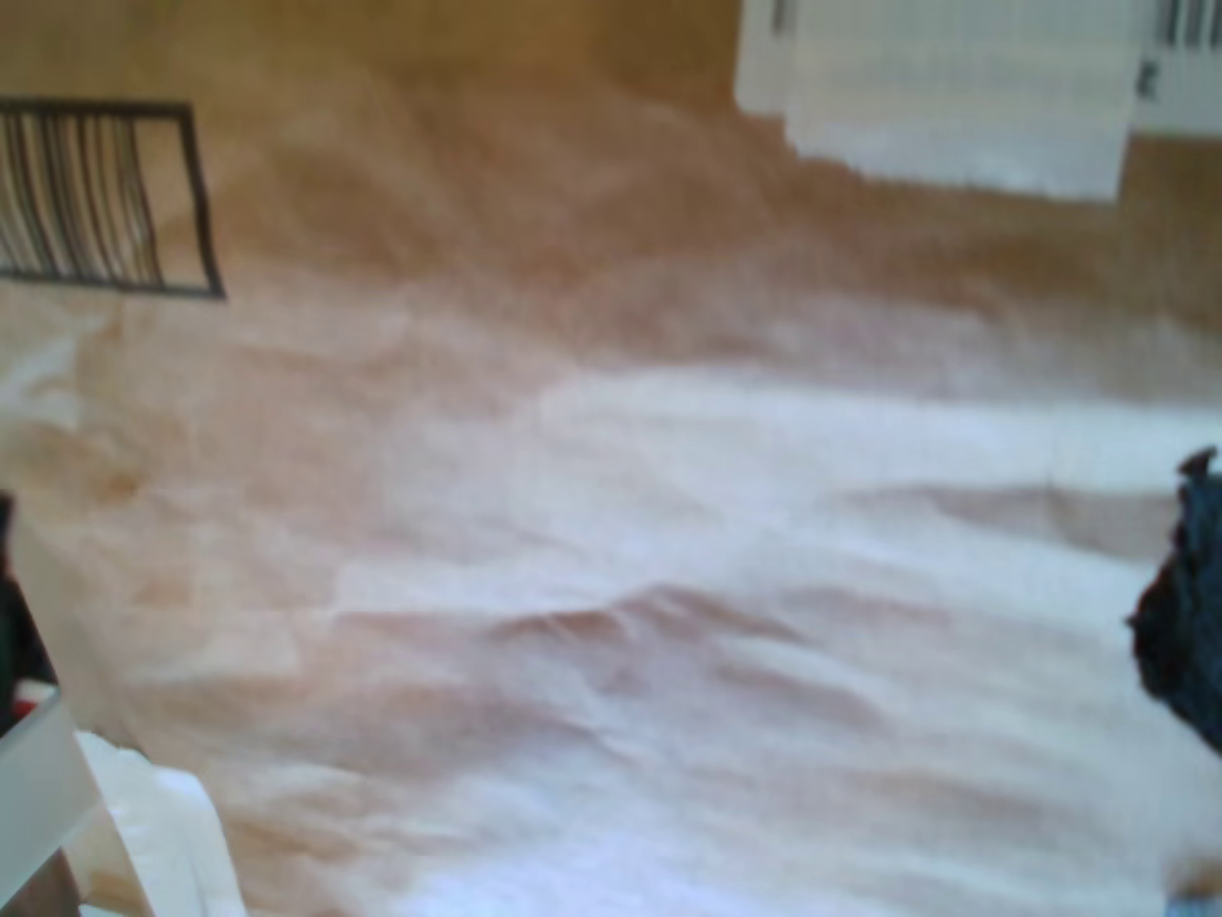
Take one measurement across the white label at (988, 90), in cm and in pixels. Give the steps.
True size ≈ 4.9 cm
Opposite edges: (795, 79), (1133, 100)
Apparent size = √((1133 − 795)² + (100 − 79)²) = 339 px
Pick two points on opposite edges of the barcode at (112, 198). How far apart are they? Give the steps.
True size ≈ 3.8 cm
Opposite edges: (112, 100), (112, 287)
Apparent size = 287 − 100 = 187 px
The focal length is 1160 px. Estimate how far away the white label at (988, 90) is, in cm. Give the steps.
Depth = focal length × true size / apparent size = 1160 × 4.9 / 339 = 16.8 cm
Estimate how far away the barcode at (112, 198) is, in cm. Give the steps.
Depth = focal length × true size / apparent size = 1160 × 3.8 / 187 = 23.6 cm
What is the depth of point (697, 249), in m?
0.195
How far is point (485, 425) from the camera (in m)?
0.234
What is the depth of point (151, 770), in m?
0.380
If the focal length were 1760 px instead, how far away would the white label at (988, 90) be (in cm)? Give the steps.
Depth = focal length × true size / apparent size = 1760 × 4.9 / 339 = 25.4 cm
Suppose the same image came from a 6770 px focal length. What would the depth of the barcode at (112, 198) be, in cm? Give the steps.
Depth = focal length × true size / apparent size = 6770 × 3.8 / 187 = 137.6 cm
